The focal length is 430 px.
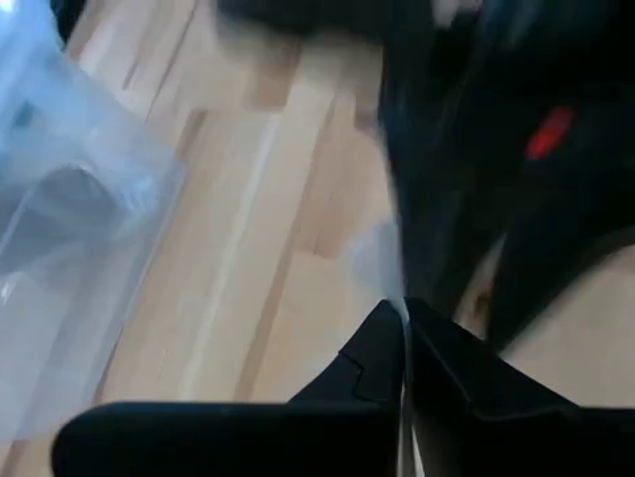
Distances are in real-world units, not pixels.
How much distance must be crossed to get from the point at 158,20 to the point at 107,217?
0.225 meters

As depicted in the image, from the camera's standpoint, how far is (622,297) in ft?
0.737

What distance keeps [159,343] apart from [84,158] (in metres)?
0.134

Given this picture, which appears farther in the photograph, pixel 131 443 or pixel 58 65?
pixel 58 65

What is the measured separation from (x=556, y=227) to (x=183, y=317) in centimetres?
25.7

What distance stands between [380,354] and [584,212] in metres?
0.091

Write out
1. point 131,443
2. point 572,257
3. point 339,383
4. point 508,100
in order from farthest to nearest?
point 572,257
point 508,100
point 339,383
point 131,443

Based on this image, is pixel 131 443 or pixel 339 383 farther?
pixel 339 383

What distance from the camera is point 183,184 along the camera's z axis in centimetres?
34.8

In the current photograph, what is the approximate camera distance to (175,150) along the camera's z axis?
1.191ft

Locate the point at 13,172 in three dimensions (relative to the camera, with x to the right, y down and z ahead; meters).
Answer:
(-0.154, -0.033, 0.229)

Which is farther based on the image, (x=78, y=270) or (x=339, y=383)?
(x=78, y=270)

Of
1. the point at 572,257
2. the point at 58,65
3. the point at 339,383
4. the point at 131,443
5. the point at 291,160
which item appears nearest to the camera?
the point at 131,443

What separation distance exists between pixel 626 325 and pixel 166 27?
0.443 m

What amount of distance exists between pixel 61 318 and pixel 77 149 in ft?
0.495

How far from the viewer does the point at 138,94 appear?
15.68 inches

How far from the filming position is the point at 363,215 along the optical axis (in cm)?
29.1

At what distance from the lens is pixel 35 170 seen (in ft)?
0.791

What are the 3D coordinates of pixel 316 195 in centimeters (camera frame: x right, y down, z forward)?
(0.0, -3.1, 30.7)

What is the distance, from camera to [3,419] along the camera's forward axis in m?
0.335

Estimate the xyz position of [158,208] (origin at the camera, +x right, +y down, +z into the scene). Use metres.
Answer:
(-0.121, -0.023, 0.337)

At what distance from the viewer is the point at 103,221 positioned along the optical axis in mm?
311

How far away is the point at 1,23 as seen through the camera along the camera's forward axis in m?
0.209
